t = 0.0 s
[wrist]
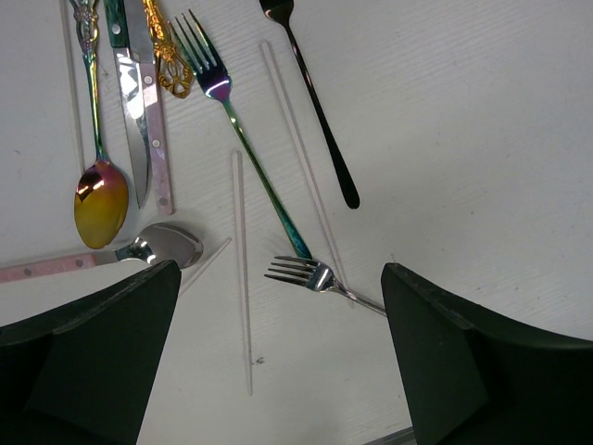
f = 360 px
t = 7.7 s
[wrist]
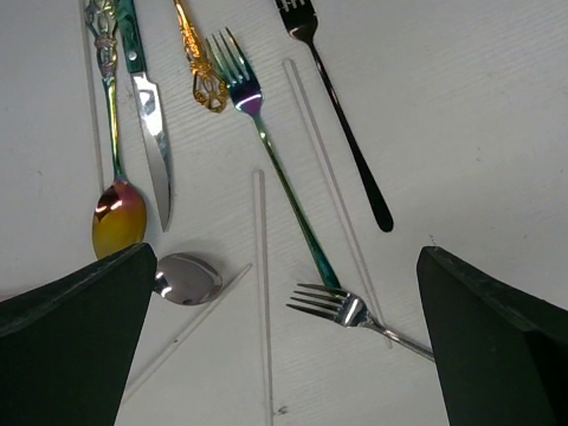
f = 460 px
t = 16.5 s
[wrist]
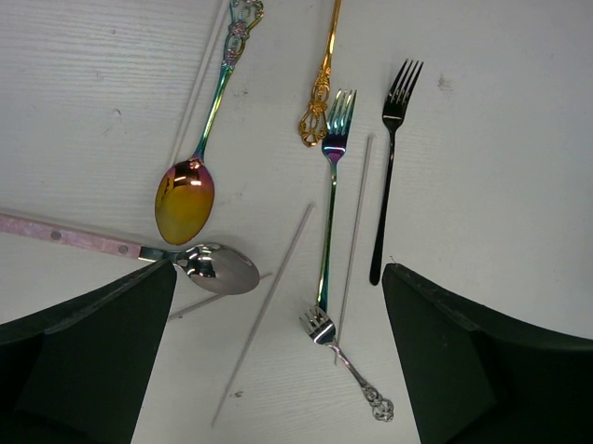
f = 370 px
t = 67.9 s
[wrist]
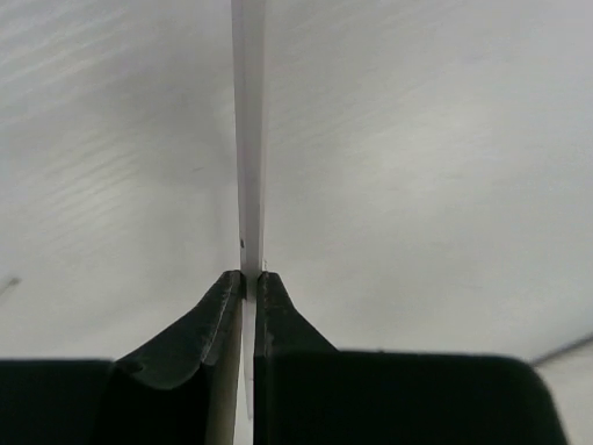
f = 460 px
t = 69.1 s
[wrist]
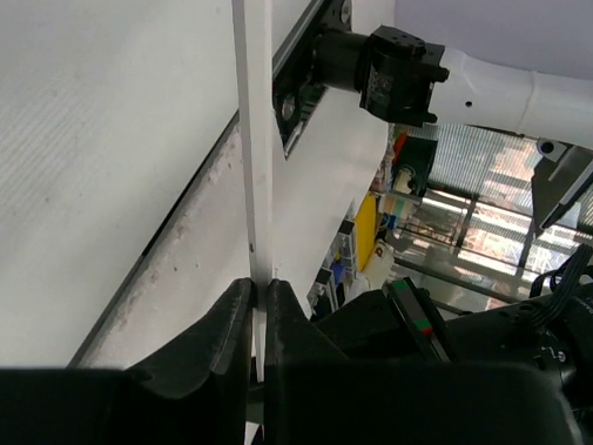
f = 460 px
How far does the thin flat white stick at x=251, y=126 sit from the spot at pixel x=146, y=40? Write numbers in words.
Twenty-three centimetres
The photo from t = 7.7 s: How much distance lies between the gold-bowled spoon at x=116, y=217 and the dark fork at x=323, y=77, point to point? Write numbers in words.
Eighteen centimetres
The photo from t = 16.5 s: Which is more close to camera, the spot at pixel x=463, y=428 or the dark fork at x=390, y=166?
The spot at pixel x=463, y=428
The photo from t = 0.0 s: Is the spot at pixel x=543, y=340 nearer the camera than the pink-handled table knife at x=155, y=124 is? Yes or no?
Yes
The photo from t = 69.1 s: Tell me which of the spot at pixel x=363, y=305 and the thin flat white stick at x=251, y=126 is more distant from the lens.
The spot at pixel x=363, y=305
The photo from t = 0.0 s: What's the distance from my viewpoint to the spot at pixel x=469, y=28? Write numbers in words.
Twenty-seven centimetres
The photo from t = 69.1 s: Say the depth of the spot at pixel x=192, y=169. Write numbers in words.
Thirty-eight centimetres
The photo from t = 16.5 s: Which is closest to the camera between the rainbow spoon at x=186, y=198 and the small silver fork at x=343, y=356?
The rainbow spoon
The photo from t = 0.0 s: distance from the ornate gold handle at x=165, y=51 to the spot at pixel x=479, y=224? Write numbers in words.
Twenty-nine centimetres
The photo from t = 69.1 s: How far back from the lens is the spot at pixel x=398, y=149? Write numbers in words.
Three hundred sixty centimetres
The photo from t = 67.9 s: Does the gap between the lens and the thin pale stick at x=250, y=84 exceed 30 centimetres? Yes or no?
No
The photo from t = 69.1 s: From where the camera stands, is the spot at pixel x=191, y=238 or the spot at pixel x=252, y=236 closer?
The spot at pixel x=252, y=236
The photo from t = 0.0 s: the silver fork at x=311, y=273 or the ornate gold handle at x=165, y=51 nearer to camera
The ornate gold handle
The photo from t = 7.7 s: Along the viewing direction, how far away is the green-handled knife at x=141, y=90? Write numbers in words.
Thirty-five centimetres
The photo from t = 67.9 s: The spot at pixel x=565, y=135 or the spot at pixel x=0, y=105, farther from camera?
The spot at pixel x=565, y=135
